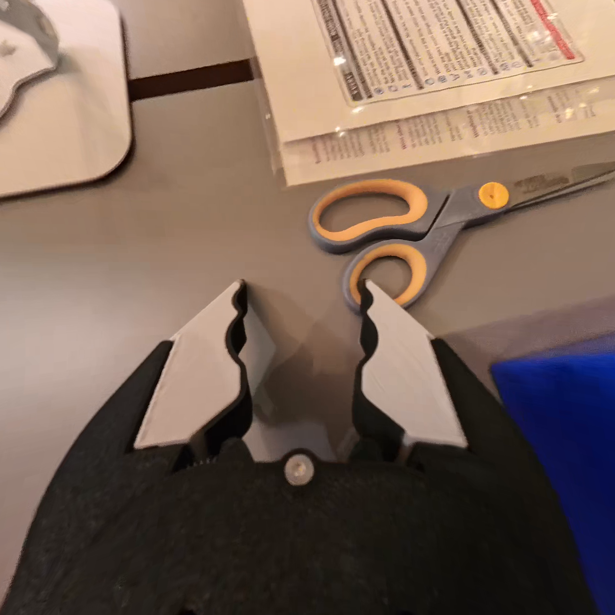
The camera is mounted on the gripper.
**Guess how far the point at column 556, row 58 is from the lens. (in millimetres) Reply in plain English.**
The point at column 556, row 58 lies at roughly 189 millimetres from the camera.

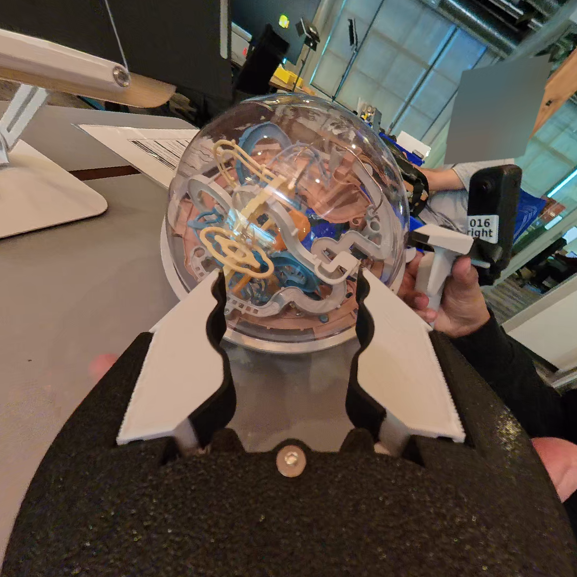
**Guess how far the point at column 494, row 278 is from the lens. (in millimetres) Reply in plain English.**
The point at column 494, row 278 lies at roughly 294 millimetres from the camera.

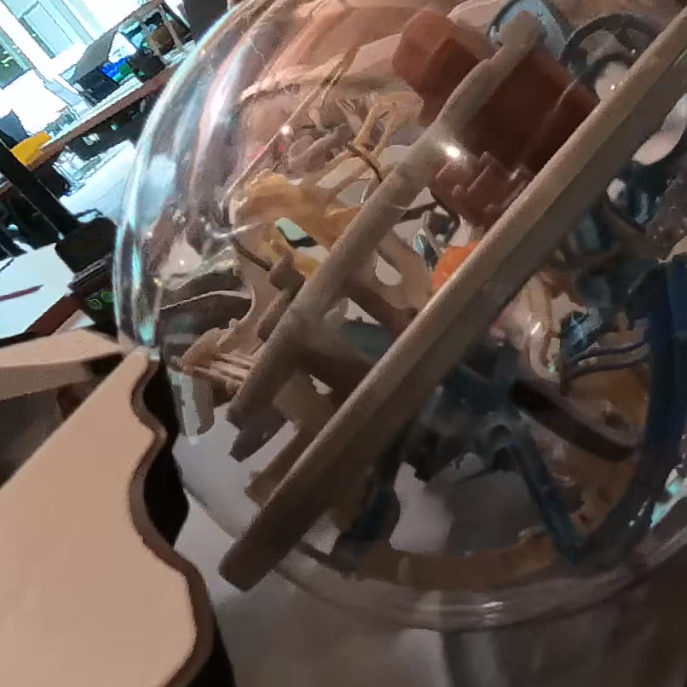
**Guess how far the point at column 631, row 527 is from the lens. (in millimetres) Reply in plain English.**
The point at column 631, row 527 lies at roughly 130 millimetres from the camera.

